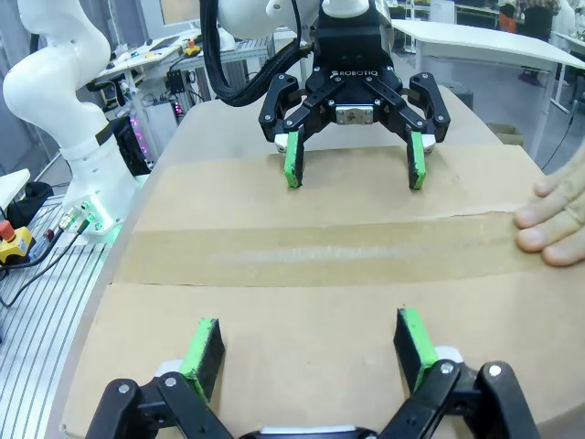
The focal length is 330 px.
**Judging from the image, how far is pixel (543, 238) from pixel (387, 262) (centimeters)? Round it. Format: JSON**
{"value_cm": 11}

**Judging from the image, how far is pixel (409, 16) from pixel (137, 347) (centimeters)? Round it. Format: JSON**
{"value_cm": 524}

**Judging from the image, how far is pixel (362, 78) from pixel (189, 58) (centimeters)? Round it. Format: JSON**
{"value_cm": 184}

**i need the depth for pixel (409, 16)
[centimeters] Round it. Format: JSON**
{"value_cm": 398}

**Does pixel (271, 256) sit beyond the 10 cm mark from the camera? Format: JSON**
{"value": true}

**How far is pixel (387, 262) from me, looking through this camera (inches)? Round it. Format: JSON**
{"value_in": 8}

